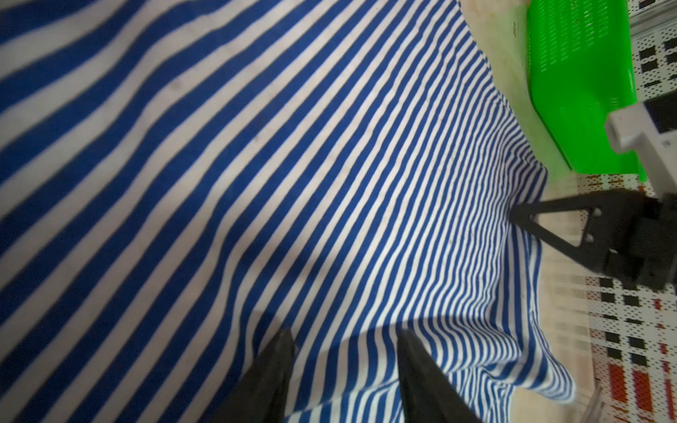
### Does the part of the green basket at 581,78 lie within pixel columns width / 2 to width?
a) no
b) yes
b)

### The green basket at 581,78 would fall on which page of a book spread, right or left, if the image is printed mirrored?
a) left
b) right
a)

